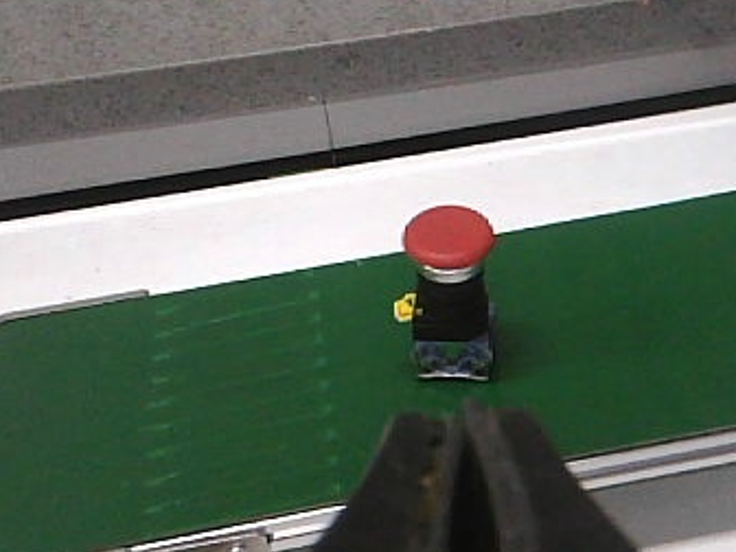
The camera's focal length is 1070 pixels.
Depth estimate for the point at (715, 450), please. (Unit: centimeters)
43.9 centimeters
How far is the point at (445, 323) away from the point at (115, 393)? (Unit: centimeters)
15.9 centimeters
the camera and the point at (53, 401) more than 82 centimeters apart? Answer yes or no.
no
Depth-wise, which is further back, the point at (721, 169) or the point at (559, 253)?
the point at (721, 169)
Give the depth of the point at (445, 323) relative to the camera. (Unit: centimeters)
45.4 centimeters
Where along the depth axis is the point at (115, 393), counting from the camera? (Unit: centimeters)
50.4 centimeters
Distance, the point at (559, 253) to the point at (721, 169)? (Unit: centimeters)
19.6 centimeters
